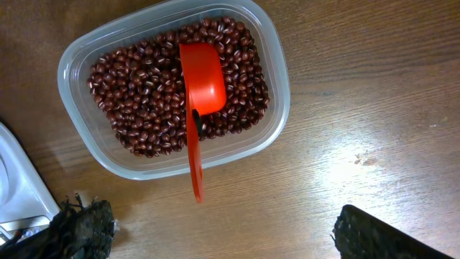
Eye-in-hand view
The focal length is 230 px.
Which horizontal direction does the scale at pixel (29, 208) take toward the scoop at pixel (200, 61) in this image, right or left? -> right
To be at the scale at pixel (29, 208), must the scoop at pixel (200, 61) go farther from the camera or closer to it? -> farther
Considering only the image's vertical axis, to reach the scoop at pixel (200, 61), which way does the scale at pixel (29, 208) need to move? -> up
